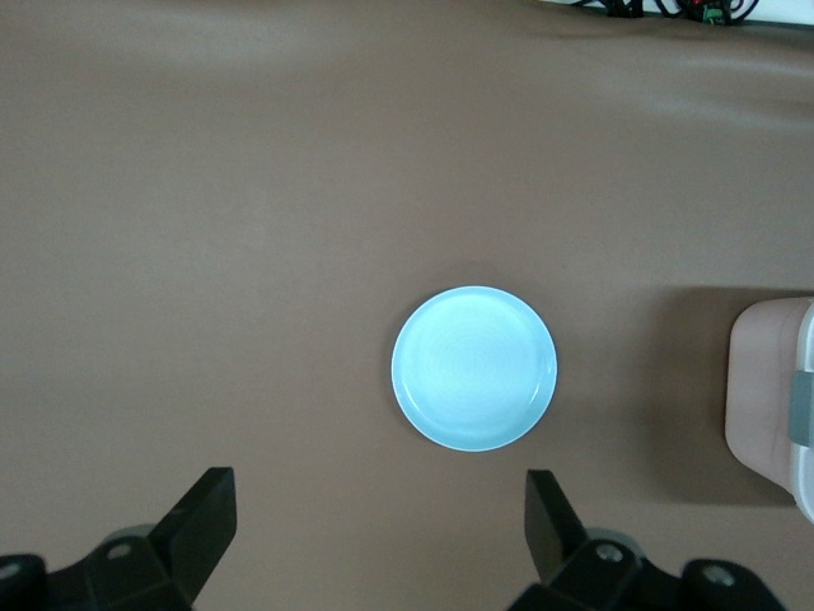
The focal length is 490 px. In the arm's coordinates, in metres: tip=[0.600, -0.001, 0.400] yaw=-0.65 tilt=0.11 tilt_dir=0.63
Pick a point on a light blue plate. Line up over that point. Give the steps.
Light blue plate: pixel (473, 353)
Where the gripper would land: (392, 371)
Offset right in the picture ≈ 0.094 m
Offset up in the picture ≈ 0.017 m
Picture right, in the arm's axes = (cos(yaw), sin(yaw)) = (cos(-0.65), sin(-0.65)) = (0.796, -0.605)
Picture up, in the arm's axes = (-sin(yaw), cos(yaw)) = (0.605, 0.796)
Move = offset right * picture right + offset up * picture up = 0.094 * (0.796, -0.605) + 0.017 * (0.605, 0.796) = (0.085, -0.043) m
Target = tip + move = (0.600, -0.001) + (0.085, -0.043) = (0.685, -0.044) m
Distance to move = sqrt(0.085^2 + (-0.043)^2) = 0.095 m
Already lined up (within 0.02 m)? 0.095 >= 0.02, so no
